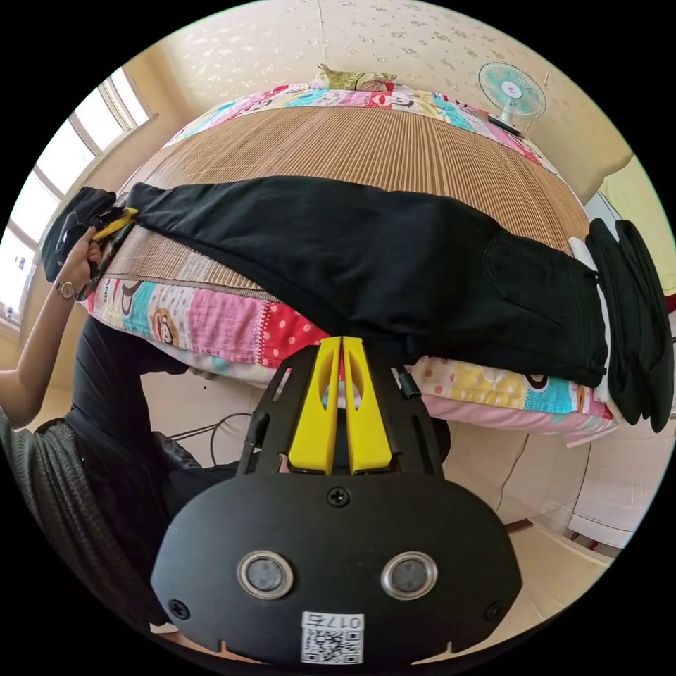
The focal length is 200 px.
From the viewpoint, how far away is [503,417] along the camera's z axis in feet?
0.569

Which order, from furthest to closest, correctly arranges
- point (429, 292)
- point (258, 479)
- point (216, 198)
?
1. point (216, 198)
2. point (429, 292)
3. point (258, 479)

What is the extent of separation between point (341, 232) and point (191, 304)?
0.201m

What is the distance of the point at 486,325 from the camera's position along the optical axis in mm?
150

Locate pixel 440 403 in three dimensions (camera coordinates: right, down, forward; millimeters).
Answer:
(105, 58, 178)

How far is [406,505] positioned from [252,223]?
292mm

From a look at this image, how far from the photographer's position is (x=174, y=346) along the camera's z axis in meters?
0.235

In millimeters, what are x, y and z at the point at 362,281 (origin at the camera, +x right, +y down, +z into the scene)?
(25, -61, 179)

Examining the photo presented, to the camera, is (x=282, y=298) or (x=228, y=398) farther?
(x=228, y=398)

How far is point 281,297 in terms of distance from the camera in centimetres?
19.4

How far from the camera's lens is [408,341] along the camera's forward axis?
15.6cm

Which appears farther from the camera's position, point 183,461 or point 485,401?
point 183,461

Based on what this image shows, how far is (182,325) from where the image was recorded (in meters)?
0.210

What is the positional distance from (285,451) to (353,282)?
157 millimetres

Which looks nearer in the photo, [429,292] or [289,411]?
[289,411]

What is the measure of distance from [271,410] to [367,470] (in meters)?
0.043

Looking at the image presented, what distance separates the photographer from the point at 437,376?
17.6 centimetres

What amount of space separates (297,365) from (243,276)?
0.546ft

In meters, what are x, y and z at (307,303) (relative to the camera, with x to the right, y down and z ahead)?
(-0.029, -0.042, 0.189)

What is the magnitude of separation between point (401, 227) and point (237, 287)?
7.63 inches

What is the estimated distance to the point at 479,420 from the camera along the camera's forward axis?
182mm

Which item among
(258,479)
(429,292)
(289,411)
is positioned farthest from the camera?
(429,292)

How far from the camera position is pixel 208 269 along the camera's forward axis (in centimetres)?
21.5
